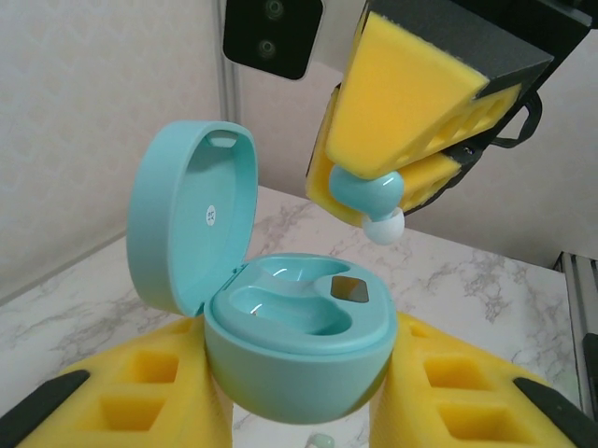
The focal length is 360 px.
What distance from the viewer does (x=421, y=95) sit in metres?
0.089

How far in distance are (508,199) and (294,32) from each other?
628 mm

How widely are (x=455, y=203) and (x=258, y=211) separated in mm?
390

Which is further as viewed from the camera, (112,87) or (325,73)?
(325,73)

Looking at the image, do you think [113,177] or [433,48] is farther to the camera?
[113,177]

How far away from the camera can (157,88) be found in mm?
671

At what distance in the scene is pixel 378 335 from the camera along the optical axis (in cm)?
6.5

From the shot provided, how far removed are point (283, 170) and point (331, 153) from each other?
0.790m

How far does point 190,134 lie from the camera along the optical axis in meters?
0.063

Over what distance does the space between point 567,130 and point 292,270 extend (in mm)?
650

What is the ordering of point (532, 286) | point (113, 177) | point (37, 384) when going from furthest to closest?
1. point (113, 177)
2. point (532, 286)
3. point (37, 384)

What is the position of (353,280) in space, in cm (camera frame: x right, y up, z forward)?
(1.4, -1.4, 9.1)

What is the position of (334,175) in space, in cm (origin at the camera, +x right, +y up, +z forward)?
(1.0, 1.3, 10.0)

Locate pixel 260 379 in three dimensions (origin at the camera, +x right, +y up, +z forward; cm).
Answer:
(-0.6, -2.6, 6.1)

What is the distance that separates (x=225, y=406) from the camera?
77 mm

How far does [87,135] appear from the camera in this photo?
0.579m

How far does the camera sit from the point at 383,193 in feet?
0.316

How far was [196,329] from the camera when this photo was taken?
0.250 feet

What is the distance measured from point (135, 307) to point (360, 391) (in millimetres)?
512

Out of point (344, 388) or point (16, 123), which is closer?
point (344, 388)

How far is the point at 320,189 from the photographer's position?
10.9 centimetres

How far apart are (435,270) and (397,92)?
559 mm

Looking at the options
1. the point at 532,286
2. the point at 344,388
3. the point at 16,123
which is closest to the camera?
the point at 344,388
